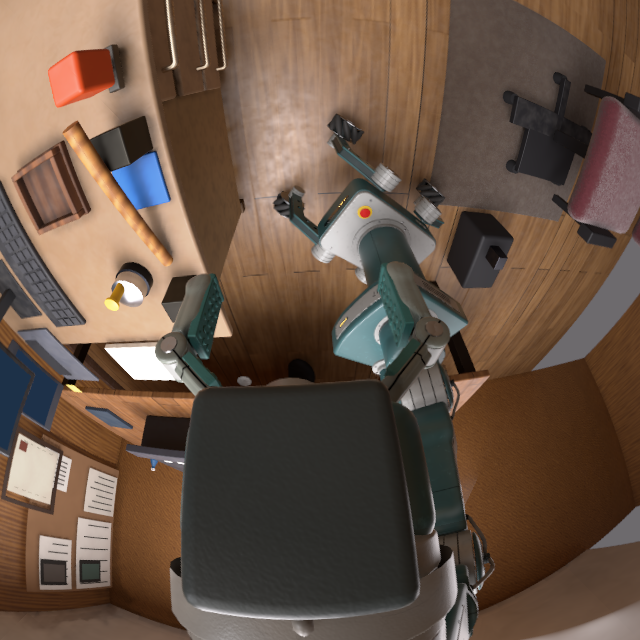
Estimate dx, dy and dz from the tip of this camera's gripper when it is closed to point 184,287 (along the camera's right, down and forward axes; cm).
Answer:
(-30.0, -5.6, 46.1)

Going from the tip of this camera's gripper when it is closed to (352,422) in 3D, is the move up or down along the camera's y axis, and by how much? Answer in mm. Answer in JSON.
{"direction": "down", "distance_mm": 32}

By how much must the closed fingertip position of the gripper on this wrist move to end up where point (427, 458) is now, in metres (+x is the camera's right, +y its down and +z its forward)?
(0.183, 0.242, 0.268)

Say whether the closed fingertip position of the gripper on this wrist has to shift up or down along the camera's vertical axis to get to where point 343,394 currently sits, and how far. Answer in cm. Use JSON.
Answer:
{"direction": "down", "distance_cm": 2.9}

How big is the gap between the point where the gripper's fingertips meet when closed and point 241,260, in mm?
1463

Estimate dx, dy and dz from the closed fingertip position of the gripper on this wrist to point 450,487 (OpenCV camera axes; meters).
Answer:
(0.199, 0.261, 0.203)

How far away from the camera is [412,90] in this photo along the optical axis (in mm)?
828

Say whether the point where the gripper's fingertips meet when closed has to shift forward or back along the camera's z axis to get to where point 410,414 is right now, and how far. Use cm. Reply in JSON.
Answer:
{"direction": "back", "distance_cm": 5.8}

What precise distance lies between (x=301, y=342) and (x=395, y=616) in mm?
2090

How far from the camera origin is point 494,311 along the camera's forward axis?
1.971 metres

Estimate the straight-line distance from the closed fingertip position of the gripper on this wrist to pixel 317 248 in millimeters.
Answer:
924

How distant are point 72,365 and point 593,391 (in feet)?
18.616

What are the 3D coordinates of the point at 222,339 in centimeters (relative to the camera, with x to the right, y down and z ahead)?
(-74.2, 14.8, 202.0)

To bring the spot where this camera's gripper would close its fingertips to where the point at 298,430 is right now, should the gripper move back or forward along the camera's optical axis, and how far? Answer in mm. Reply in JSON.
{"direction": "back", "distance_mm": 82}

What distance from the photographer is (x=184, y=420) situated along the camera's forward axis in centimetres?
129.8

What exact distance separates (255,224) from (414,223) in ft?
2.635

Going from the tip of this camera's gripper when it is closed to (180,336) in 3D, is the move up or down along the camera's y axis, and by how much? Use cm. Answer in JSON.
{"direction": "down", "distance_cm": 2.4}

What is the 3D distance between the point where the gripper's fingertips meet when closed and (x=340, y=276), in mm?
1529

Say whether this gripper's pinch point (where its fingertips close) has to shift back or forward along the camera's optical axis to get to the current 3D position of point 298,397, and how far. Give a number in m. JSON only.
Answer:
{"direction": "back", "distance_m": 0.079}

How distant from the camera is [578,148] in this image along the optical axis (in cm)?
67.6
